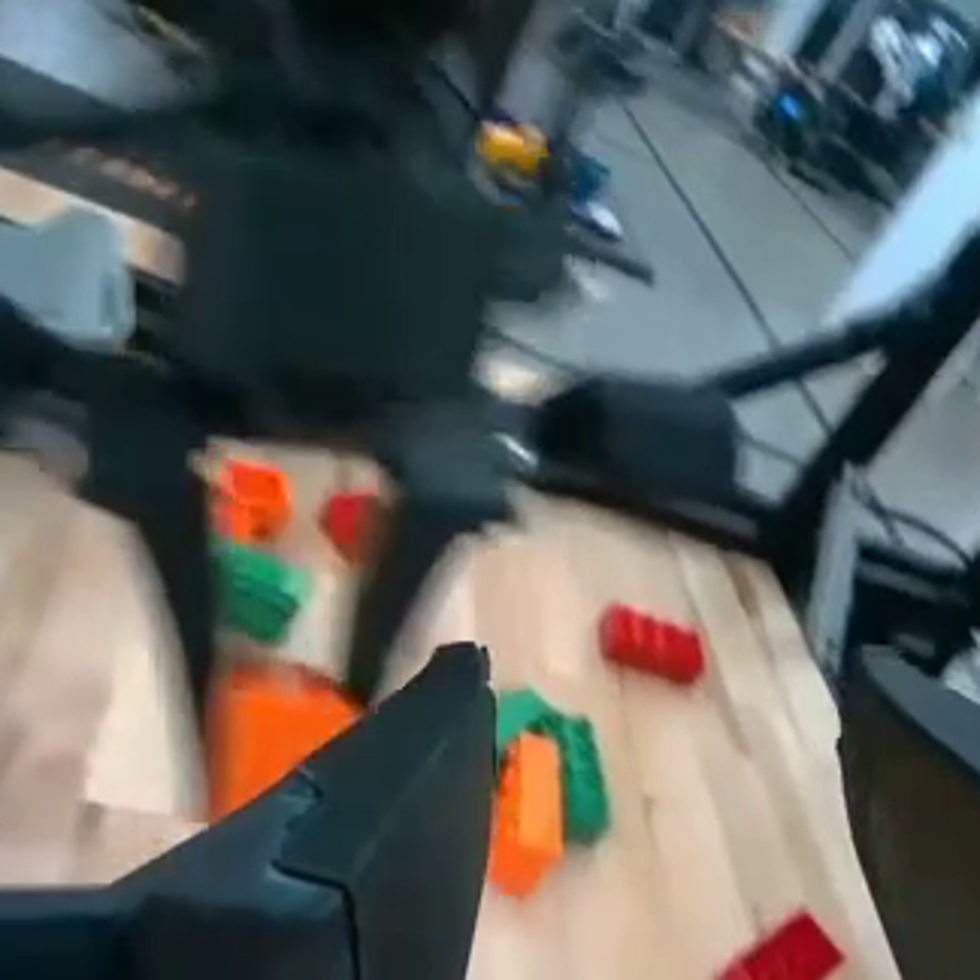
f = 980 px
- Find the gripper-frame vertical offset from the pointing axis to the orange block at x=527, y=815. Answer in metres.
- The gripper should go 0.212 metres down.
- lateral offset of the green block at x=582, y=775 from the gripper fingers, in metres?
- Estimate: 0.010 metres left.
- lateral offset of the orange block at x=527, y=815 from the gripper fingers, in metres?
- Estimate: 0.034 metres left.
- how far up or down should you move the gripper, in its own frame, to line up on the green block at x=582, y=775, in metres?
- Move 0.224 metres down.
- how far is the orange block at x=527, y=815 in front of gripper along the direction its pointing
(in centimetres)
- 26.1 centimetres from the fingertips.
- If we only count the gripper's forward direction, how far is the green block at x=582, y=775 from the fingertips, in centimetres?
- Estimated 30.7 centimetres.
